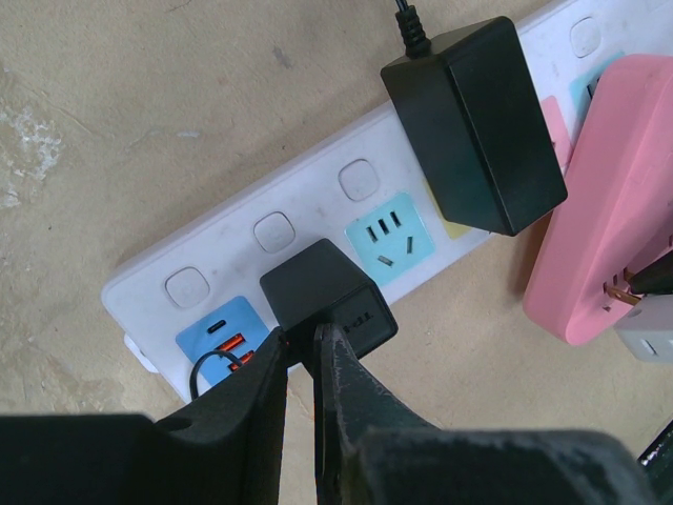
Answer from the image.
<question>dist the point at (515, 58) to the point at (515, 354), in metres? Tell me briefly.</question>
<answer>Around 0.185 metres, point to point.</answer>
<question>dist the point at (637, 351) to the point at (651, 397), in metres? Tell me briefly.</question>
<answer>Around 0.181 metres, point to point.</answer>
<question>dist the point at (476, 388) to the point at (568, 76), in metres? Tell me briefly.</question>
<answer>Around 0.178 metres, point to point.</answer>
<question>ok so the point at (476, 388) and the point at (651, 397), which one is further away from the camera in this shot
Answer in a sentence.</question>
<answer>I think the point at (651, 397).</answer>
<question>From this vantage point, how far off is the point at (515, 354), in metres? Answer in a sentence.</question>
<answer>I'd estimate 0.275 metres.</answer>
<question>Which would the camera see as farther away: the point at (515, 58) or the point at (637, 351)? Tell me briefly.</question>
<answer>Farther: the point at (637, 351)</answer>
